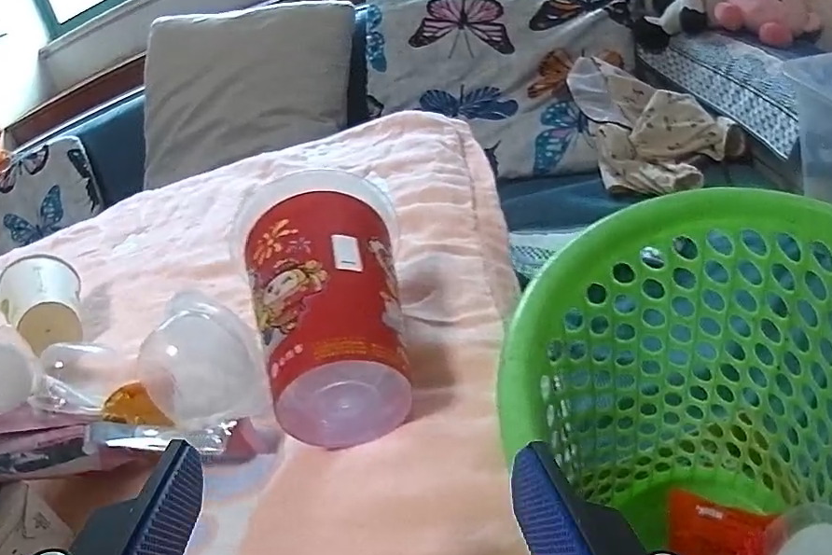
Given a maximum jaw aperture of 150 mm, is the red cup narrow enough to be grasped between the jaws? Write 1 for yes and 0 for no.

1

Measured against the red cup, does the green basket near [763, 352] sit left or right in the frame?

right

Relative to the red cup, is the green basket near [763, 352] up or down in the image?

down

